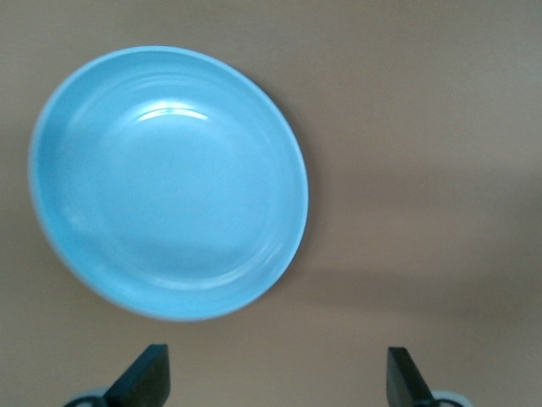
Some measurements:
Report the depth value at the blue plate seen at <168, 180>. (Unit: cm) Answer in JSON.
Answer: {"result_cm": 28.0}
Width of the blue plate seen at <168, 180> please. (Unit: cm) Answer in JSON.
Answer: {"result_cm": 20.1}
